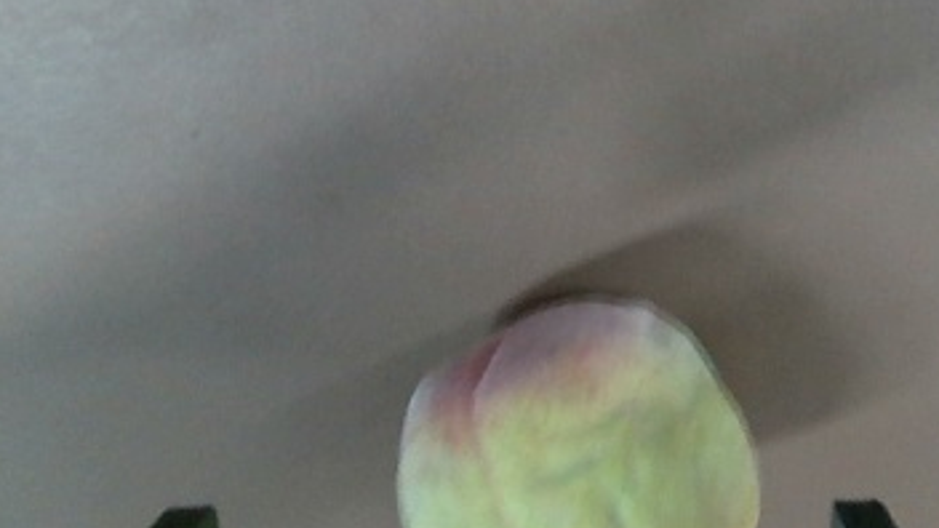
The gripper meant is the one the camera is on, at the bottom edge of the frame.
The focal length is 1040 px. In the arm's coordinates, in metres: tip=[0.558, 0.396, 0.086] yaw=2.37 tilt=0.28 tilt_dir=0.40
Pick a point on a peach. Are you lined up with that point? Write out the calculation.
Peach: at (580, 489)
Where the gripper would land: (570, 339)
Error right in the image ≈ 0.004 m
Error up in the image ≈ -0.021 m
Image right, in the arm's axes = (cos(yaw), sin(yaw)) = (cos(2.37), sin(2.37)) = (-0.717, 0.697)
Image up, in the arm's axes = (-sin(yaw), cos(yaw)) = (-0.697, -0.717)
Move = error right * image right + error up * image up = 0.004 * (-0.717, 0.697) + (-0.021) * (-0.697, -0.717) = (0.012, 0.018) m
Goal = tip + move = (0.558, 0.396) + (0.012, 0.018) = (0.570, 0.414) m
Distance to move = sqrt(0.012^2 + 0.018^2) = 0.022 m
Lined up (within 0.02 m)? 0.022 >= 0.02, so no
